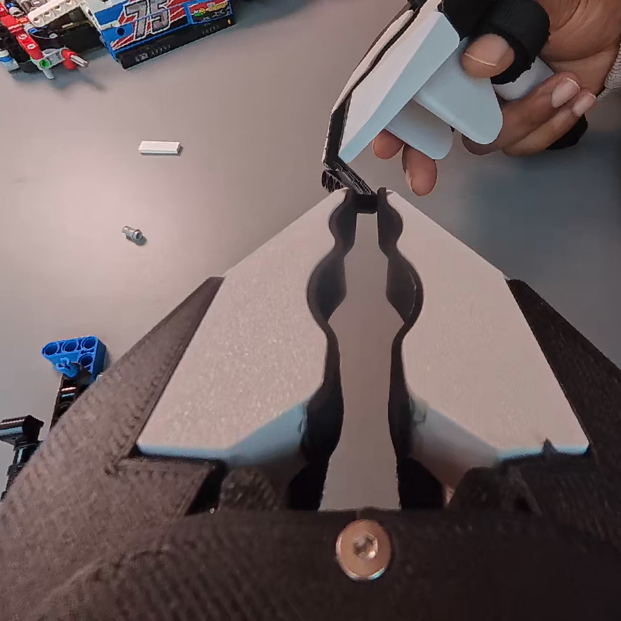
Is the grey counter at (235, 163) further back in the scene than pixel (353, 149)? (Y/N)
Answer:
Y
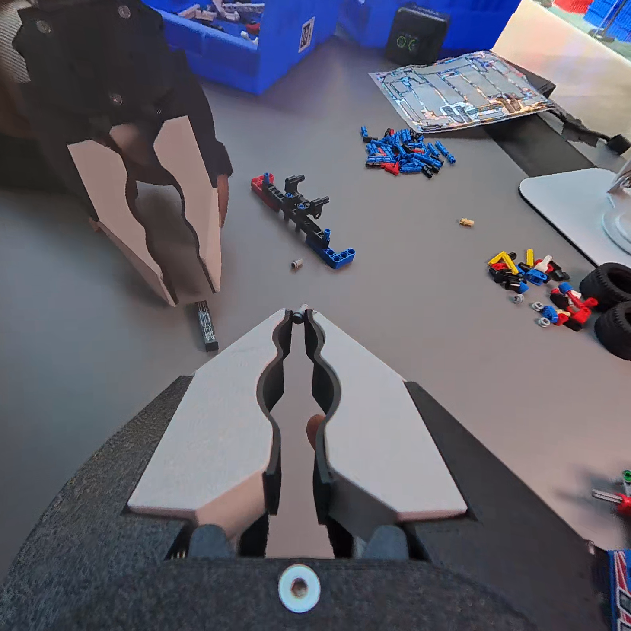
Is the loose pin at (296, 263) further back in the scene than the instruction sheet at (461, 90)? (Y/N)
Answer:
N
